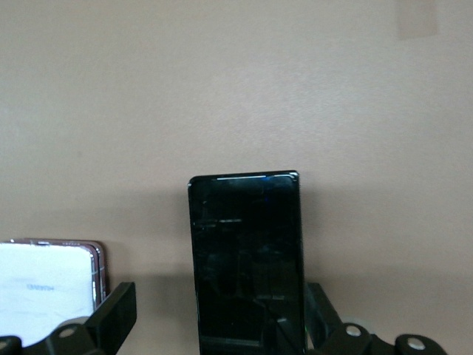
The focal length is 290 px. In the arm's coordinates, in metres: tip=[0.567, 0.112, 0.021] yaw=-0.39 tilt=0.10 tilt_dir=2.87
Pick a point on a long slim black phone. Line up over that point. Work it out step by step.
Long slim black phone: at (246, 259)
Going straight down, the gripper lands at: (224, 278)
Error right in the picture ~ 0.014 m
Error up in the picture ~ 0.012 m
Picture right, in the arm's axes = (cos(yaw), sin(yaw)) = (cos(-0.39), sin(-0.39)) = (0.925, -0.380)
Picture up, in the arm's axes = (-sin(yaw), cos(yaw)) = (0.380, 0.925)
Move = error right * picture right + error up * picture up = 0.014 * (0.925, -0.380) + 0.012 * (0.380, 0.925) = (0.018, 0.006) m
Goal = tip + move = (0.567, 0.112) + (0.018, 0.006) = (0.585, 0.118) m
Length of the move = sqrt(0.018**2 + 0.006**2) = 0.019 m
Lined up before moving (within 0.02 m)? 0.019 < 0.02, so yes
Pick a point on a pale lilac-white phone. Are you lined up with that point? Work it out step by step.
Pale lilac-white phone: at (46, 285)
Going straight down, the gripper lands at: (224, 278)
Error right in the picture ~ -0.124 m
Error up in the picture ~ -0.010 m
Picture right, in the arm's axes = (cos(yaw), sin(yaw)) = (cos(-0.39), sin(-0.39)) = (0.925, -0.380)
Picture up, in the arm's axes = (-sin(yaw), cos(yaw)) = (0.380, 0.925)
Move = error right * picture right + error up * picture up = -0.124 * (0.925, -0.380) + (-0.010) * (0.380, 0.925) = (-0.119, 0.038) m
Goal = tip + move = (0.567, 0.112) + (-0.119, 0.038) = (0.448, 0.150) m
Length of the move = sqrt((-0.119)**2 + 0.038**2) = 0.125 m
Lined up (within 0.02 m)? 0.125 >= 0.02, so no
